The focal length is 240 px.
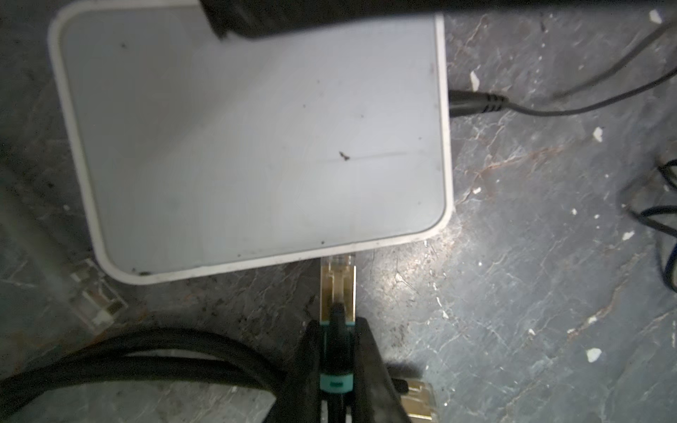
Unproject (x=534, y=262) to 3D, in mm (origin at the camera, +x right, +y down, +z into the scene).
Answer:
(88, 26, 105)

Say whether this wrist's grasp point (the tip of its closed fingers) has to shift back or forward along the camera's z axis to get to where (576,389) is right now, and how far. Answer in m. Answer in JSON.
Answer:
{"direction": "forward", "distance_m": 0.021}

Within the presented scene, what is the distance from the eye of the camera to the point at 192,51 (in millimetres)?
64

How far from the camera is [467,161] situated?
0.319ft

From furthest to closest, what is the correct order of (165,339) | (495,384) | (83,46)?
(495,384) > (165,339) > (83,46)

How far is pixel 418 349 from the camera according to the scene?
0.338ft

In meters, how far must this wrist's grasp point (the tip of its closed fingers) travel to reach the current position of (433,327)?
0.043

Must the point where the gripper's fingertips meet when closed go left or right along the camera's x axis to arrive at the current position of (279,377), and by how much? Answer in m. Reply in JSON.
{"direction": "left", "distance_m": 0.022}

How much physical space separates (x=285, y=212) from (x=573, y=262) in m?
0.131

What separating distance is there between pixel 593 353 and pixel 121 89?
0.695 ft

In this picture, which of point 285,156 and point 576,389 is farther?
point 576,389

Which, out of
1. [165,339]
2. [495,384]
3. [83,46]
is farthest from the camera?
[495,384]

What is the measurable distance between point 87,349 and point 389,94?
132 mm

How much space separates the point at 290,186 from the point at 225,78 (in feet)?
0.107

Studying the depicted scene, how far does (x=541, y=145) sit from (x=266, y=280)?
0.410 ft

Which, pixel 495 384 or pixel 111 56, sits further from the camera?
pixel 495 384

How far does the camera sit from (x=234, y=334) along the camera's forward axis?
93mm

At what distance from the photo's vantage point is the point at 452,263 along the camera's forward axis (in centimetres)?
10.1

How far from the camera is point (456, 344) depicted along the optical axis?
0.105 metres

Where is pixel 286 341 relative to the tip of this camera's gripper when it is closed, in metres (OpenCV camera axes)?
(-0.020, 0.002, 0.002)

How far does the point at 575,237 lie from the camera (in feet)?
0.350

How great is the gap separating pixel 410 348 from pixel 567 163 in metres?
0.101

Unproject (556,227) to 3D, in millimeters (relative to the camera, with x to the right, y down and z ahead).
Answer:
(97, 11, 105)

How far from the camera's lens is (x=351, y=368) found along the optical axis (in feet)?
0.261

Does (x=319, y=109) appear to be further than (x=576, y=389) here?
No

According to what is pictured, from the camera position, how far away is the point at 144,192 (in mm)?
67

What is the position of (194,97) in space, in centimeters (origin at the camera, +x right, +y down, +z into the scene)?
(-3.9, -2.6, 6.5)
